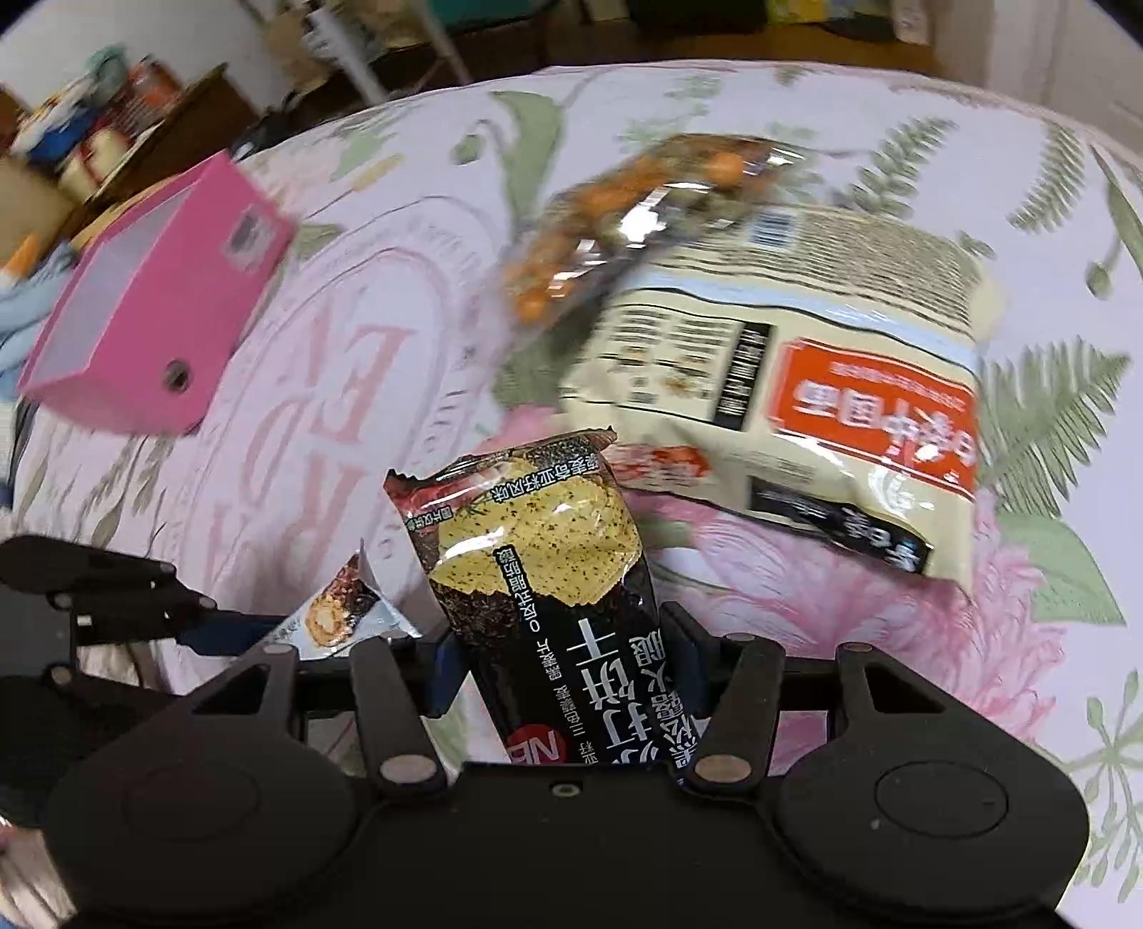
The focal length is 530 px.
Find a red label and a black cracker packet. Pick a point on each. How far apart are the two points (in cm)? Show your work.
Red label: pixel (875, 408), depth ≈ 14.0 cm
Black cracker packet: pixel (526, 540), depth ≈ 11.7 cm
Offset in the image plane ≈ 10.9 cm
Depth offset = 14.0 − 11.7 = 2.3 cm
Straight-line distance = √(offset in the image plane² + depth offset²) = √(10.9² + 2.3²) = 11.1 cm
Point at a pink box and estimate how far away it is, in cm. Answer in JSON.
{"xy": [136, 343], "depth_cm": 26.2}
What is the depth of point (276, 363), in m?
0.32
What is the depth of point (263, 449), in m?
0.29
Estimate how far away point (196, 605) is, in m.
0.17
